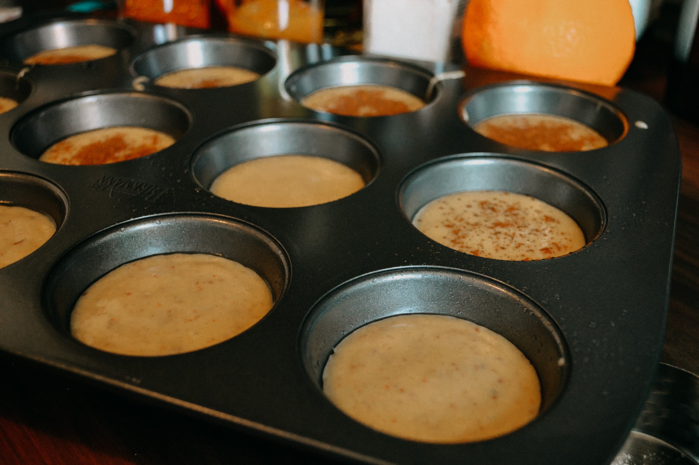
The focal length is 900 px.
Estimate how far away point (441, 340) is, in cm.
25.2
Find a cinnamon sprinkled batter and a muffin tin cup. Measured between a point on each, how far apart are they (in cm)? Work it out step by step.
Cinnamon sprinkled batter: at (499, 226), depth ≈ 30.0 cm
Muffin tin cup: at (437, 300), depth ≈ 25.9 cm
Gap across the image ≈ 3.3 cm
Depth gap = 30.0 - 25.9 = 4.1 cm
Distance = √(gap across the image² + depth gap²) = √(3.3² + 4.1²) = 5.3 cm
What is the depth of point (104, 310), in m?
0.265
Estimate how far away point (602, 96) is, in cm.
34.6
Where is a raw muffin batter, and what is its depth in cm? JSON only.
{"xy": [432, 380], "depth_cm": 23.9}
